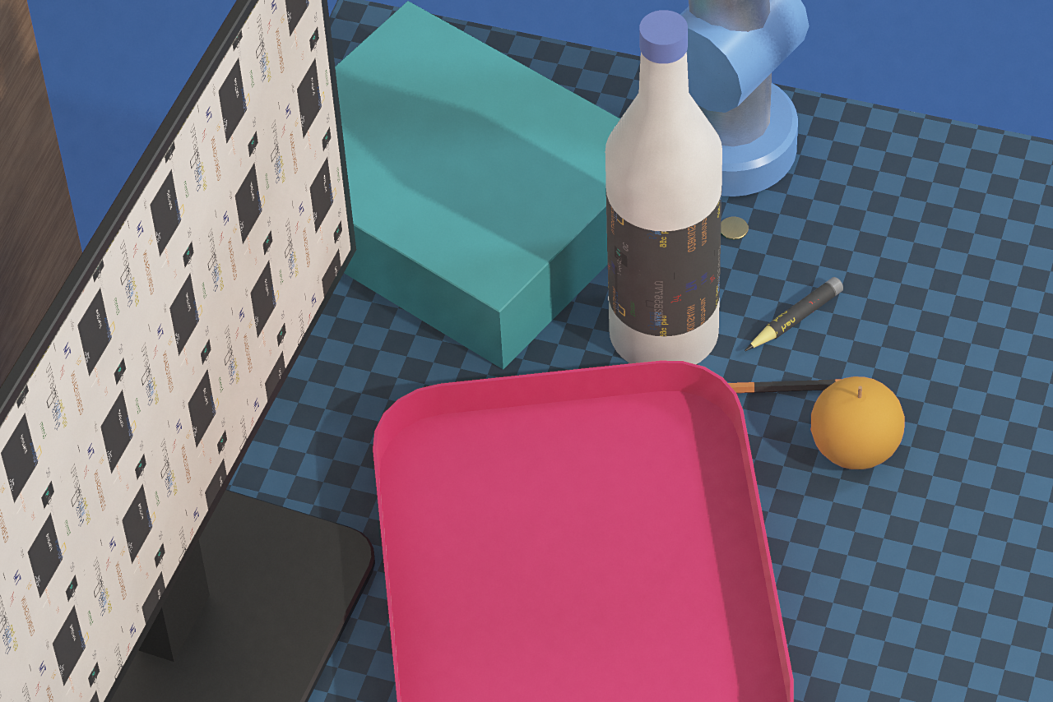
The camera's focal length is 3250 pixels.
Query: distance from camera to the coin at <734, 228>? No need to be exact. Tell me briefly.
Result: Maybe 2.3 m.
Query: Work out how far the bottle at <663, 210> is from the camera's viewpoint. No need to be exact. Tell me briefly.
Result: I'd say 2.1 m.
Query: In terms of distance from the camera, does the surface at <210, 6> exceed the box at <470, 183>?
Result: Yes.
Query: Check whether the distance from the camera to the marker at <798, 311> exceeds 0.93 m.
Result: Yes.
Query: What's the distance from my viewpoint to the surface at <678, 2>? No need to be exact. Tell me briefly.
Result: About 3.7 m from the camera.
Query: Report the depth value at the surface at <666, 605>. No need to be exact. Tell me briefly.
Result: I'd say 2.1 m.
